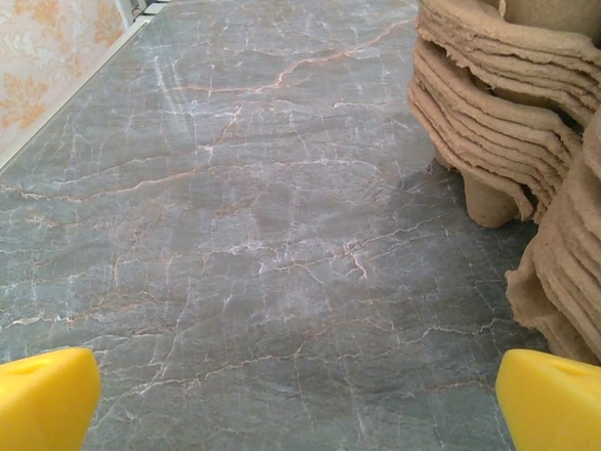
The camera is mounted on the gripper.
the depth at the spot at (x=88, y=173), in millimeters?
approximately 243 millimeters
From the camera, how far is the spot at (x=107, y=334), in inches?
approximately 7.0 inches
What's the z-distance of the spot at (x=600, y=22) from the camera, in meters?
approximately 0.114 meters
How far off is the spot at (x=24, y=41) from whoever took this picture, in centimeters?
approximately 33.7 centimeters
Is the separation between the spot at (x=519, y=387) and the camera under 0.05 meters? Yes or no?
no
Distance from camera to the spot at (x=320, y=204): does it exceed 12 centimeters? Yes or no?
yes
